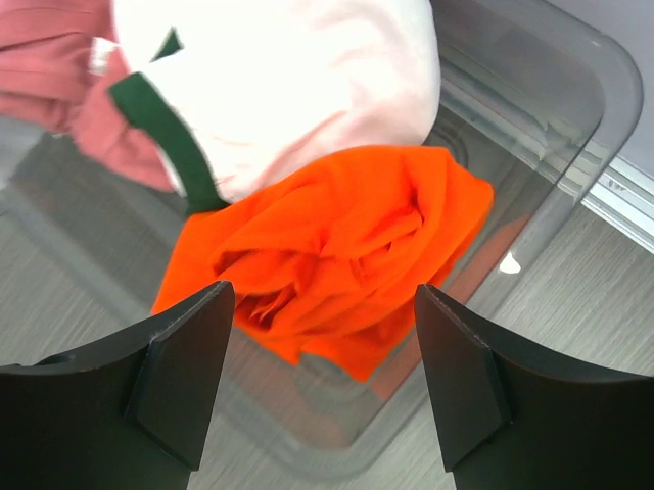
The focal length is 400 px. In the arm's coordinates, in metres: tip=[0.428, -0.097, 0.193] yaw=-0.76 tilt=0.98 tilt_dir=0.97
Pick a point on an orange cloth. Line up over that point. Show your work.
Orange cloth: at (325, 254)
Going straight down, the gripper lands at: (357, 288)
Offset right in the image ≈ -0.017 m
Offset up in the image ≈ 0.020 m
Image right, in the arm's axes = (cos(yaw), sin(yaw)) = (cos(-0.76), sin(-0.76)) = (0.725, -0.689)
Image up, in the arm's axes = (-sin(yaw), cos(yaw)) = (0.689, 0.725)
Move = offset right × image right + offset up × image up = -0.017 × (0.725, -0.689) + 0.020 × (0.689, 0.725) = (0.001, 0.026) m
New position = tip + move = (0.428, -0.097) + (0.001, 0.026) = (0.429, -0.071) m
Distance to move = √(0.001² + 0.026²) = 0.026 m
Already lined up (within 0.02 m)? 0.026 ≥ 0.02, so no
